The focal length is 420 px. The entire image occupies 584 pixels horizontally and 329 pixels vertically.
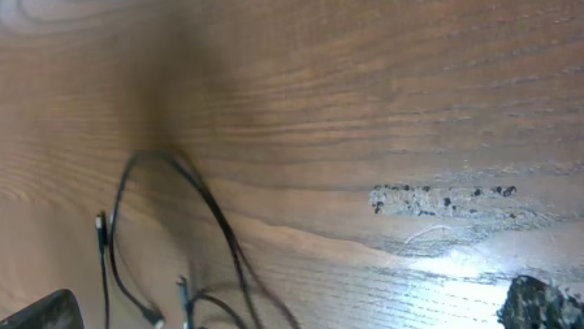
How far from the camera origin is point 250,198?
30.3cm

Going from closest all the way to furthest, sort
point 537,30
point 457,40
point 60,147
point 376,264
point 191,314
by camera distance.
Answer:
point 537,30
point 457,40
point 376,264
point 191,314
point 60,147

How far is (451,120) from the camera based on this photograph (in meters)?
0.204

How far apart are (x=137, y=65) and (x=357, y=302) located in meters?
0.266

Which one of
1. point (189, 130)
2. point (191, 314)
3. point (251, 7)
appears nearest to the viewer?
point (251, 7)

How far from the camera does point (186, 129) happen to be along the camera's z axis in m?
0.335

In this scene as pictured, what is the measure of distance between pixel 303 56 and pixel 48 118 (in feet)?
1.295

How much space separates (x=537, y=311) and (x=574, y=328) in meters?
0.010

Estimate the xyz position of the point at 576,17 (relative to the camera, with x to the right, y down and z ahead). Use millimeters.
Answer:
(111, -57, 167)

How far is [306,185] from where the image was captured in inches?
10.53

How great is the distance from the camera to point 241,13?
0.910ft

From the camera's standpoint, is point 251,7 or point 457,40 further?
point 251,7

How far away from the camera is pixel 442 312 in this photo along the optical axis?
22.3 cm

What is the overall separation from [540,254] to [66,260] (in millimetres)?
555

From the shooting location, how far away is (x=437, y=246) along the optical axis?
219mm

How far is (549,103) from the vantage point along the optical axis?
17.7 centimetres

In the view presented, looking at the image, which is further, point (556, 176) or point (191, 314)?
point (191, 314)

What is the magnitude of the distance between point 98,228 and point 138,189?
0.367 feet

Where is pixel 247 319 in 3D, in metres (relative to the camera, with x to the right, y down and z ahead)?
(-0.035, 0.122, 0.328)

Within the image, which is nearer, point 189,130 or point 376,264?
point 376,264

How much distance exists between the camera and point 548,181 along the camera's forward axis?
18.2cm

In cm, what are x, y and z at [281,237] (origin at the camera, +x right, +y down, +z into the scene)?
(-0.7, 5.0, 28.9)

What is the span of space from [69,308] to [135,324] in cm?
41.1
